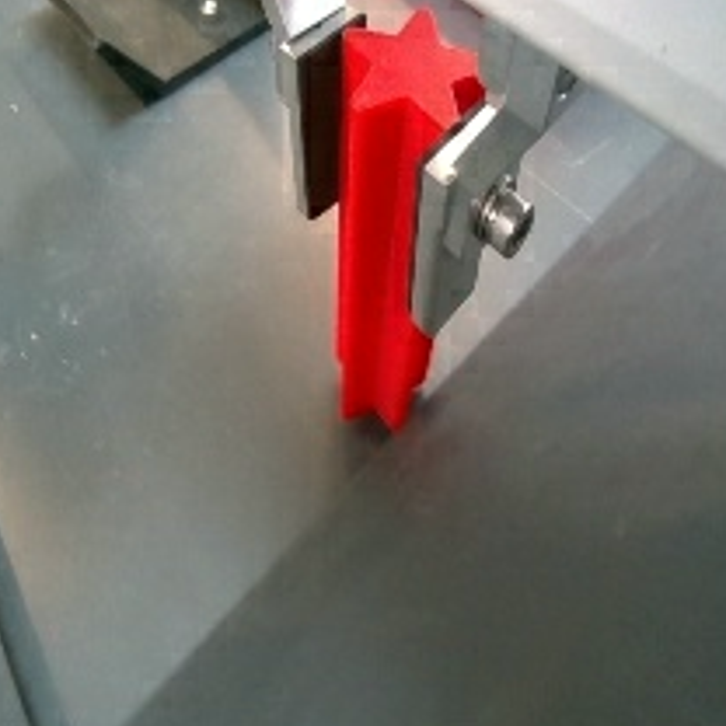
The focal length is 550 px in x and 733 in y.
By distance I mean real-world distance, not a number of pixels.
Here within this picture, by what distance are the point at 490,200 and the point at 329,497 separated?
108mm

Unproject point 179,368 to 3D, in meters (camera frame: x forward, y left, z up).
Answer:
(0.217, 0.073, -0.001)

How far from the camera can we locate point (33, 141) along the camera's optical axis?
0.931ft

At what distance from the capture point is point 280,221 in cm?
25.1

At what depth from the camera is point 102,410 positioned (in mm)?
209

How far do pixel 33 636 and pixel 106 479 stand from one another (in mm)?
43

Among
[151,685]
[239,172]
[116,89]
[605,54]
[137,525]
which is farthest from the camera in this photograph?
[116,89]

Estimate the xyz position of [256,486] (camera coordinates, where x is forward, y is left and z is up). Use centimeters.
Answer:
(19.4, 3.8, -3.3)

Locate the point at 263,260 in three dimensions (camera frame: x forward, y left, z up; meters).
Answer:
(0.240, 0.044, 0.034)

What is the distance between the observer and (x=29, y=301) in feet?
0.767

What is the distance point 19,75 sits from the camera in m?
0.311

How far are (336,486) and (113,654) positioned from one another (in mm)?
81

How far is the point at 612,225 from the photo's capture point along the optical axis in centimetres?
23.5

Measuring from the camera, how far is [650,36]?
0.203 ft

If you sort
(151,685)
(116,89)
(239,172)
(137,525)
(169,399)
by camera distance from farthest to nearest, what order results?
1. (116,89)
2. (239,172)
3. (169,399)
4. (137,525)
5. (151,685)

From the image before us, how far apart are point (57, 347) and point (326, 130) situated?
149 mm

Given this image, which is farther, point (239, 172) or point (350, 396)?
point (239, 172)

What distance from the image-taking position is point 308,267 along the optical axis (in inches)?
9.38

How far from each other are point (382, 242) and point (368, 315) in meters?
0.022

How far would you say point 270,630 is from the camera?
168 millimetres

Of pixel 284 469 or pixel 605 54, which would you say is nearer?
pixel 605 54

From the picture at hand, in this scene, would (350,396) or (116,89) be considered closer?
(350,396)

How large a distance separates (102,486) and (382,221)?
130 mm
